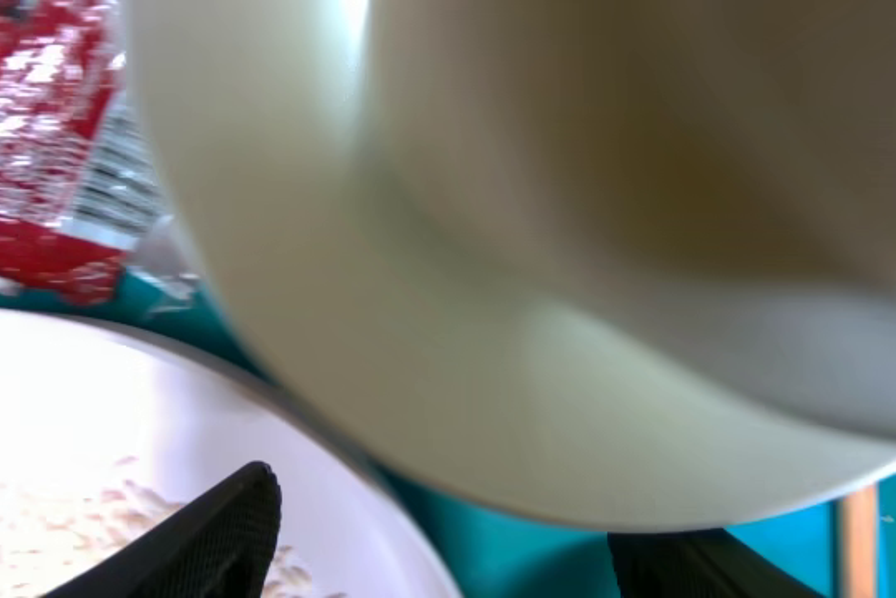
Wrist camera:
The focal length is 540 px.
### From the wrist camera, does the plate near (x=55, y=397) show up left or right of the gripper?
Left

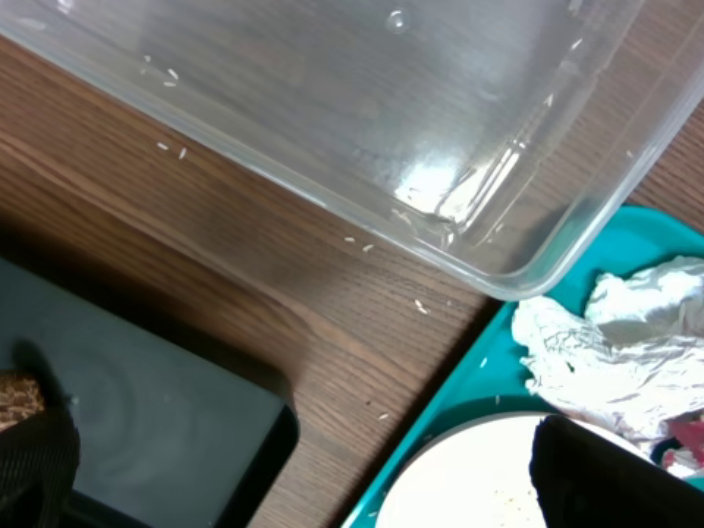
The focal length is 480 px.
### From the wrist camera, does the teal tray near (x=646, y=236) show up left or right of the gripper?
Right

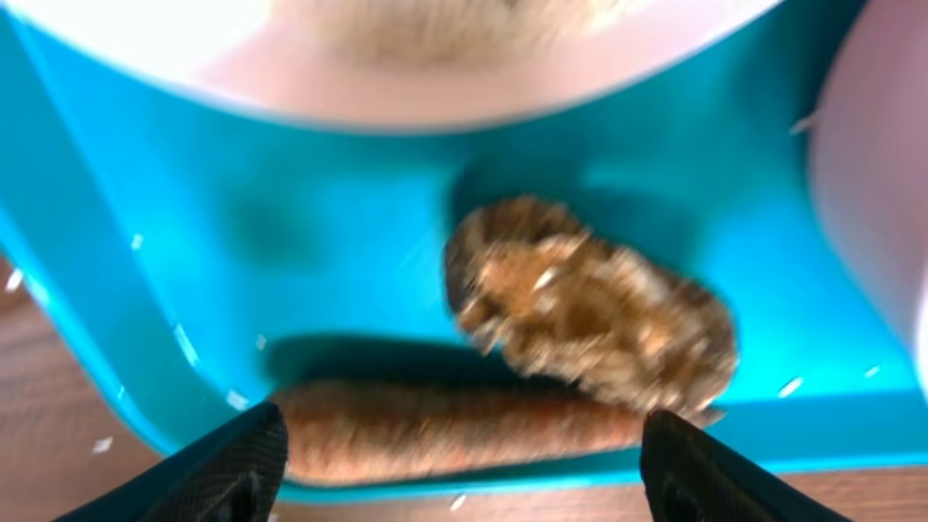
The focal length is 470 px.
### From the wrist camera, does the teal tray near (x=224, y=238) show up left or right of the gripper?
Left

